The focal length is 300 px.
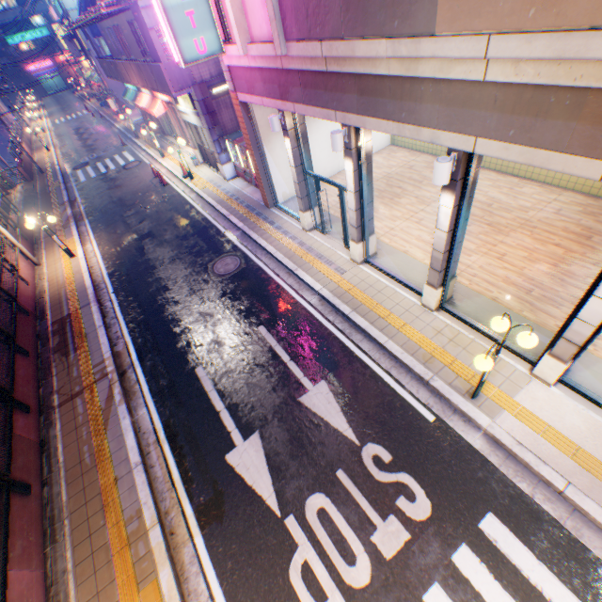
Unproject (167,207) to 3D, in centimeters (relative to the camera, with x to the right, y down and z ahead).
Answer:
(-719, -505, 1625)

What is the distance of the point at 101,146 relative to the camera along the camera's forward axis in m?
27.8

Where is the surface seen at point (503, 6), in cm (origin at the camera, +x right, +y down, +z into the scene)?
(241, -351, 358)

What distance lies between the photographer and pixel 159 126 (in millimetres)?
24797

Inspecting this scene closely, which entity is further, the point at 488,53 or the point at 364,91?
the point at 364,91

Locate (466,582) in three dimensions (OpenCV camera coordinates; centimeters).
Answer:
(264, 450, 480)

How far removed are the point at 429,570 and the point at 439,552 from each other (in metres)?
0.32

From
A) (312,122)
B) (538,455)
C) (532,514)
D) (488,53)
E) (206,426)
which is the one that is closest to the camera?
(488,53)

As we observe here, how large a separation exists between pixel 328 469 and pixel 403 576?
6.53 ft

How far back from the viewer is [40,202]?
20.0 m

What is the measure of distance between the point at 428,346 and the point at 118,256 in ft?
44.2

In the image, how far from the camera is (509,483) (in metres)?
5.54

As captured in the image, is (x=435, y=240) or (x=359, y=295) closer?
(x=435, y=240)

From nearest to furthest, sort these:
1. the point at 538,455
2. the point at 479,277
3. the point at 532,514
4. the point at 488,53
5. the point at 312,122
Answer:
the point at 488,53 < the point at 532,514 < the point at 538,455 < the point at 479,277 < the point at 312,122

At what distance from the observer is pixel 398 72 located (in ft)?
17.0

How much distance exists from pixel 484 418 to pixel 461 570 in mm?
2624

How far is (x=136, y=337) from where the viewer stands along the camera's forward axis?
32.8 feet

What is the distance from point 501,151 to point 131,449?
955 cm

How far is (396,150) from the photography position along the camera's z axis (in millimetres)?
15211

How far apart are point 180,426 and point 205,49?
1033 centimetres

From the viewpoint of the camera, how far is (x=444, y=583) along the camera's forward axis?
4844mm

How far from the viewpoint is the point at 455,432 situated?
247 inches

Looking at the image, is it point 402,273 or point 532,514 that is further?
point 402,273
